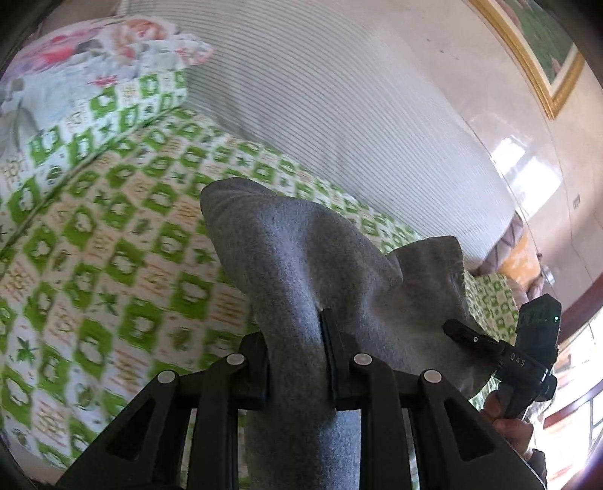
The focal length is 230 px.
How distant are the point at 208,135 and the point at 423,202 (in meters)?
0.49

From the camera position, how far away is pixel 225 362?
0.239 feet

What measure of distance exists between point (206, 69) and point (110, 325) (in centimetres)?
45.0

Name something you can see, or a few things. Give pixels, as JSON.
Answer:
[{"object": "floral pillow", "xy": [94, 56]}, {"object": "soft grey fleece pants", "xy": [301, 264]}]

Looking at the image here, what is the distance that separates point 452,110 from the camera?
1.092 ft

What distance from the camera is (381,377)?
0.214ft

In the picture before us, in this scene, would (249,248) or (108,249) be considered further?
(108,249)

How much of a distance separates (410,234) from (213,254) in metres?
0.43

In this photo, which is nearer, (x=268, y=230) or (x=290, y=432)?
(x=290, y=432)

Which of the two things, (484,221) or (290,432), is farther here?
(484,221)

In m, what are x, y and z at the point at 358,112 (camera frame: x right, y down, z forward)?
(0.118, -0.276, 0.389)

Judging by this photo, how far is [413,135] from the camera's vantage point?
39.7cm

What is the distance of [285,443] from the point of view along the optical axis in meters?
0.06

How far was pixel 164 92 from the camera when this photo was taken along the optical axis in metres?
0.24

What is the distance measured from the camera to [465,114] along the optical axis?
330 millimetres

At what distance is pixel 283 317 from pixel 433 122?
49.5 cm

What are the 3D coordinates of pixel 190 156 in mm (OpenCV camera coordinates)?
(-146, -129, 269)

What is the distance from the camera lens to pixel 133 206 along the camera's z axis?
0.640 ft
